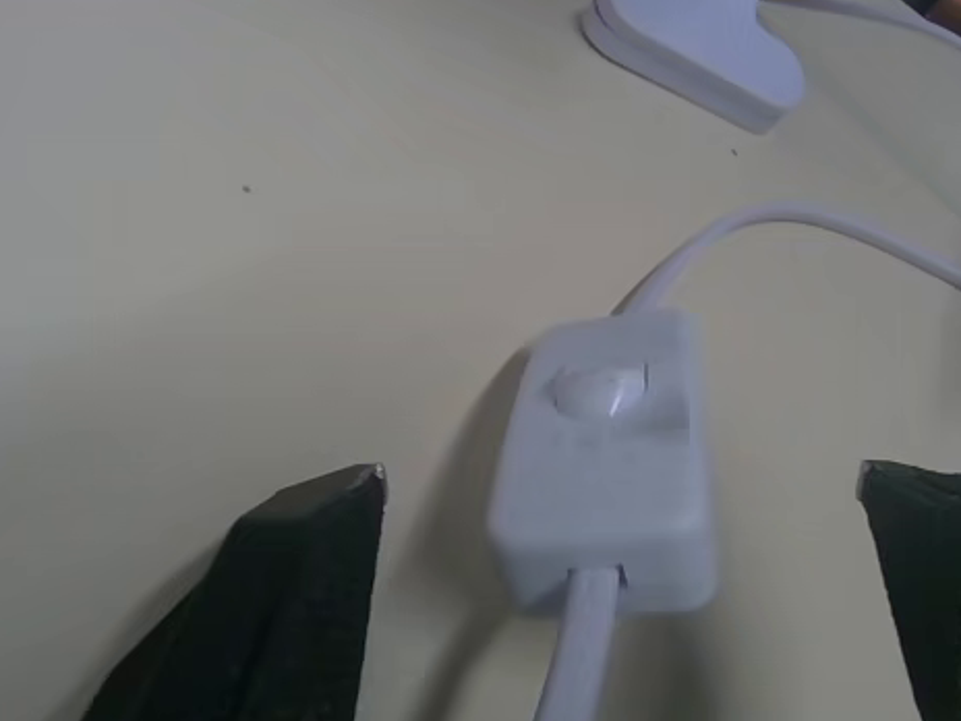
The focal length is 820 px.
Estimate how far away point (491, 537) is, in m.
0.099
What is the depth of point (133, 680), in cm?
6.3
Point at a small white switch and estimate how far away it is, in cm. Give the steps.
Position in the image: (601, 392)
Endpoints: (553, 397), (644, 391)
Size in pixels = √((644 − 553)² + (397 − 391)²) = 91 px
Physical size ≈ 1.3 cm
Depth = focal length × physical size ÷ size in pixels = 820 × 1.3 ÷ 91 = 11.7 cm
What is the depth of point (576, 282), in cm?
16.2
